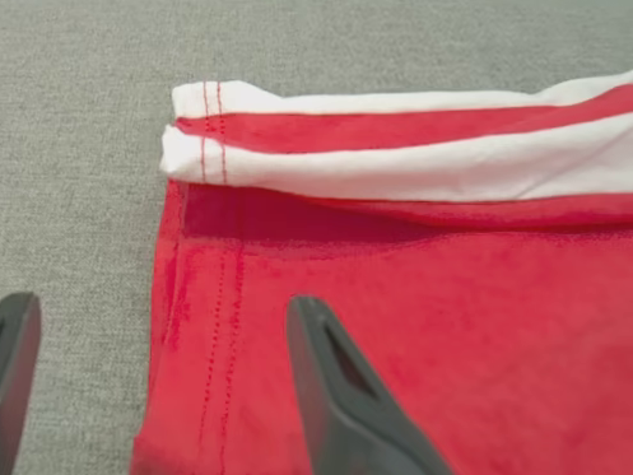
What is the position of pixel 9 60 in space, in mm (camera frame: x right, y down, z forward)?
(-136, -82, 262)

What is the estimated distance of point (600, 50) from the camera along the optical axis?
29.1 centimetres

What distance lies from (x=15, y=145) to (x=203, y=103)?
73 millimetres

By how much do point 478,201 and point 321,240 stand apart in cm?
4.1

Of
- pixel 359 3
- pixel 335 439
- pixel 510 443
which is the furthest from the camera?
pixel 359 3

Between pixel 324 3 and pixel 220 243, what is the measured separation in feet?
0.61

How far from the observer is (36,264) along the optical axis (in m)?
0.18

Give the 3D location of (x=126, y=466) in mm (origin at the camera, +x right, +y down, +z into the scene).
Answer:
(-43, 54, 137)

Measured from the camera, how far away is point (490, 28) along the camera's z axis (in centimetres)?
30.2

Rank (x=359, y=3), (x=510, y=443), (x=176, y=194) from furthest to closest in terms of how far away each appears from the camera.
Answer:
1. (x=359, y=3)
2. (x=176, y=194)
3. (x=510, y=443)

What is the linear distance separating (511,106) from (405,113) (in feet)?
0.11

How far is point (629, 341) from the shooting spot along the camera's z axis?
15.8 cm

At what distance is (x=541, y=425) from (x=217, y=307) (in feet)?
0.25

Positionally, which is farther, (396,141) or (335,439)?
(396,141)

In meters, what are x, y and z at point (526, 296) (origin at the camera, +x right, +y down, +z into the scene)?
(0.050, 0.015, 0.171)

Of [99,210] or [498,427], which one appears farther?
[99,210]

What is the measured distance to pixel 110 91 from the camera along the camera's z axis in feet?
0.81

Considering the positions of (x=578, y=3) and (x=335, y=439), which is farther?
(x=578, y=3)

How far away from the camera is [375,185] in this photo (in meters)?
0.17

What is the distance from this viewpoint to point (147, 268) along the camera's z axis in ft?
0.59

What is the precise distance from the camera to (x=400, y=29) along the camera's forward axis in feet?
0.97

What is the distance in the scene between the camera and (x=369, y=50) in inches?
11.03

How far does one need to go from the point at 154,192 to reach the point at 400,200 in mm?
78
